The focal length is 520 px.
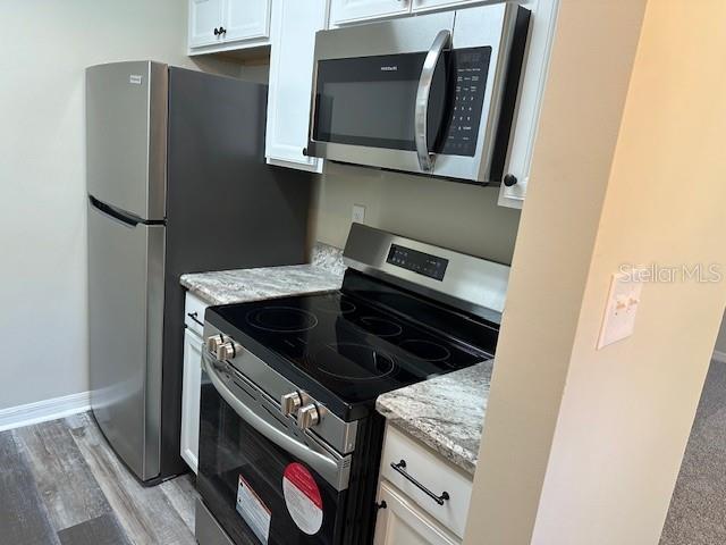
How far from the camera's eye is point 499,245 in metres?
1.71

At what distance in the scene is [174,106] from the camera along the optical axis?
184 cm

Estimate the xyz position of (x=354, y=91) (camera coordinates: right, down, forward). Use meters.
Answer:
(-0.03, -0.55, 1.57)

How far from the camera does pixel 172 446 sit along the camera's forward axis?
7.07ft

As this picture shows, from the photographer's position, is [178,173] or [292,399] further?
[178,173]

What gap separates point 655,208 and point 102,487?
88.4 inches

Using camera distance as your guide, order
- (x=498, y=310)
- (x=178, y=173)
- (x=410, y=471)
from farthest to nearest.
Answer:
1. (x=178, y=173)
2. (x=498, y=310)
3. (x=410, y=471)

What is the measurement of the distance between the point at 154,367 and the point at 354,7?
4.92ft

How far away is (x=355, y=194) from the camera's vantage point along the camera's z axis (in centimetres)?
221

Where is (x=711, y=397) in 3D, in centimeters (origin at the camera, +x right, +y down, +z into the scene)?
(236, 85, 349)

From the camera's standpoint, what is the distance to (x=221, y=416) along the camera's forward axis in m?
1.66

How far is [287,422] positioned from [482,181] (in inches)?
31.2

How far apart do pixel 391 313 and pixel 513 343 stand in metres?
1.08

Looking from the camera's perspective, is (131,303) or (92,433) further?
(92,433)

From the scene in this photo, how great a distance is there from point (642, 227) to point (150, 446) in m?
1.99

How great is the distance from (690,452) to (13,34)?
3811mm

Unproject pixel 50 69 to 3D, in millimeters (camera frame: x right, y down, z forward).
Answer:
(-1357, -879, 2242)

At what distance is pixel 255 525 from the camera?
5.03 ft

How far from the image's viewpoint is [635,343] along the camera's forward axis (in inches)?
38.2

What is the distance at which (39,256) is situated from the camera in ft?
7.82

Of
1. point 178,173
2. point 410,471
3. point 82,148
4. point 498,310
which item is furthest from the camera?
point 82,148

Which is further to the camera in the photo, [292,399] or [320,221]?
[320,221]

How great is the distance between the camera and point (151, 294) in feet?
6.42
